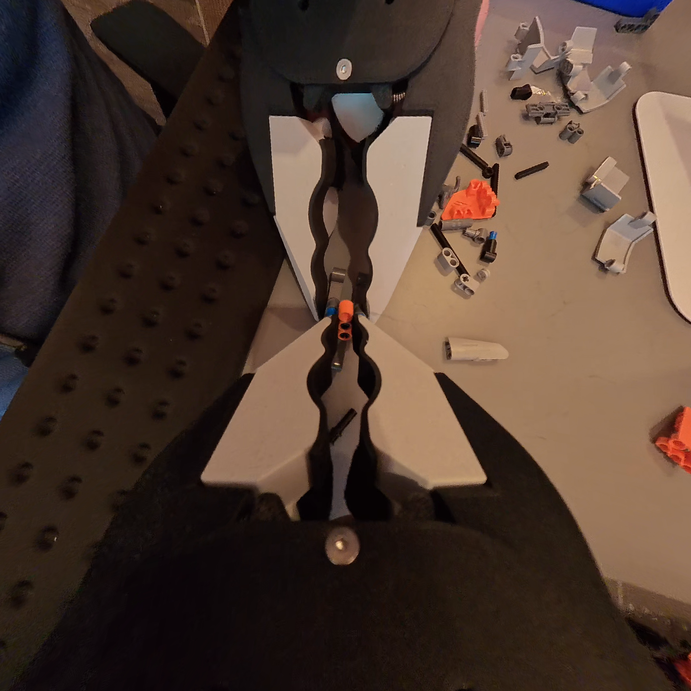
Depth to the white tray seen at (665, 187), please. Maybe 9.5 inches.
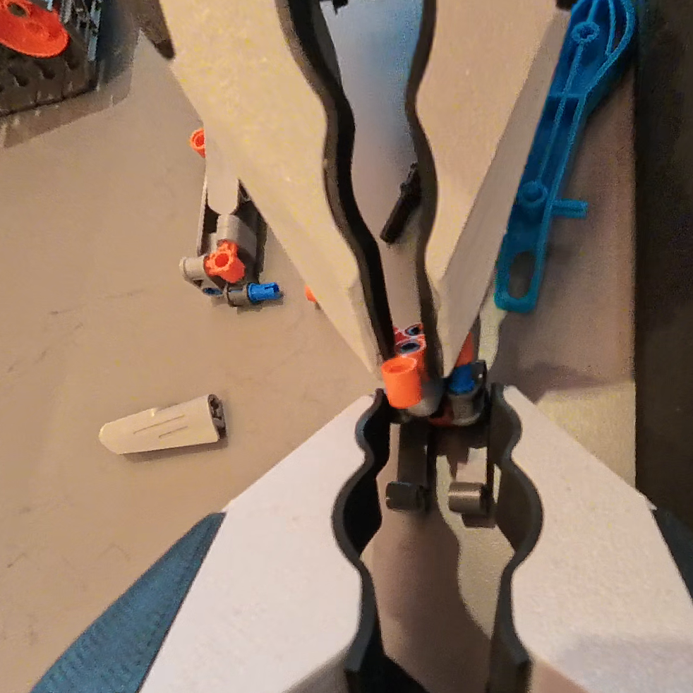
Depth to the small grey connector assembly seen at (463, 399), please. Maybe 5.2 inches.
